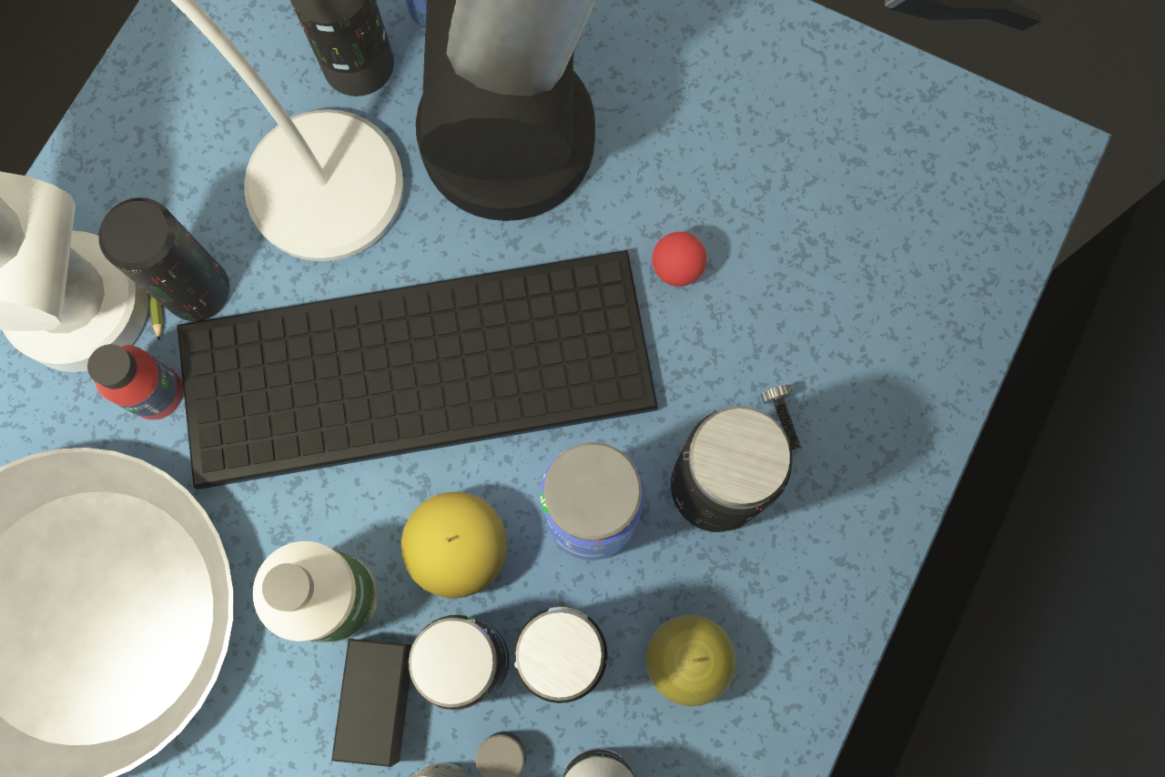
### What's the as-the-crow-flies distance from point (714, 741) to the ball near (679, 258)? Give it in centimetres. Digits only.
36.1

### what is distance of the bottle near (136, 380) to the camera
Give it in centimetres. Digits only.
83.7

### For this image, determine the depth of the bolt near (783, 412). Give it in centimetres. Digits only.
89.2

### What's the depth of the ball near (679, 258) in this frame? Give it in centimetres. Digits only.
89.2

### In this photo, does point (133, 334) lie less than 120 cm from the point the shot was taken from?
Yes

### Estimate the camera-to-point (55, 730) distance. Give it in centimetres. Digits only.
85.3

